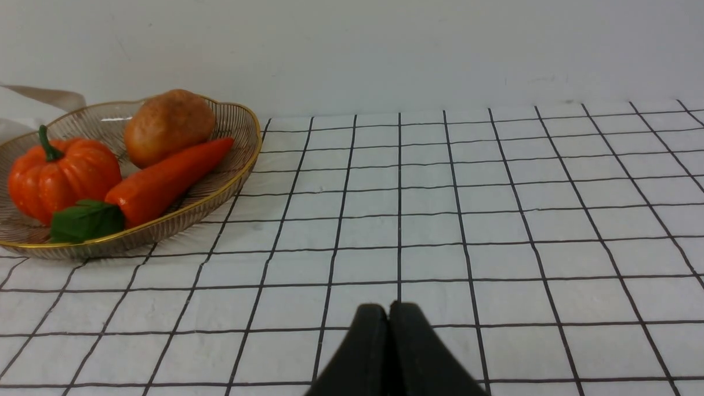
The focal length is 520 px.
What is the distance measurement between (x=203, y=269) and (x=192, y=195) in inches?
4.14

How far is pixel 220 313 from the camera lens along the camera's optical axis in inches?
13.91

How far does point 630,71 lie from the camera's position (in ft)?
1.865

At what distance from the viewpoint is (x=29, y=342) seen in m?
0.343

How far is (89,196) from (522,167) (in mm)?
376

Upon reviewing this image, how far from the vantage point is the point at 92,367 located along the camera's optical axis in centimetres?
32.3

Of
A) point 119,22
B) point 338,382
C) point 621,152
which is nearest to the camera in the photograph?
point 338,382

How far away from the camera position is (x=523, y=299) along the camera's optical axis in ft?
1.158

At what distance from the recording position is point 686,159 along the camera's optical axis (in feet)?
1.569

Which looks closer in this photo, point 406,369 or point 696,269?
point 406,369

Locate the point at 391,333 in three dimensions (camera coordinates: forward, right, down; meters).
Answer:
(0.099, 0.007, 0.026)

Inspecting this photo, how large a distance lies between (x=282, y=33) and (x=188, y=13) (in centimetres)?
9.5

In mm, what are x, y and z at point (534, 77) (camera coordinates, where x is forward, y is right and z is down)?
(579, 202, -133)

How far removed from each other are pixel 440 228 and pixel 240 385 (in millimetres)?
202

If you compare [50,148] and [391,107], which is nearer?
[50,148]

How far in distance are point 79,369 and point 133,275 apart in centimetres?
8.1

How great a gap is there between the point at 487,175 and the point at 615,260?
0.475ft

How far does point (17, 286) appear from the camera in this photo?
381mm

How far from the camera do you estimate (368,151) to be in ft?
1.788

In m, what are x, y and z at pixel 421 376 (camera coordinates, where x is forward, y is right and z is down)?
(0.082, 0.011, 0.028)

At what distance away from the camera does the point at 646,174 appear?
1.523 feet

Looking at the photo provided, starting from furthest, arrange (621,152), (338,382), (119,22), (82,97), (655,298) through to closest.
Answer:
(82,97) > (119,22) > (621,152) > (655,298) > (338,382)

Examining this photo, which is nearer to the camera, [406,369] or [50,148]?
[406,369]
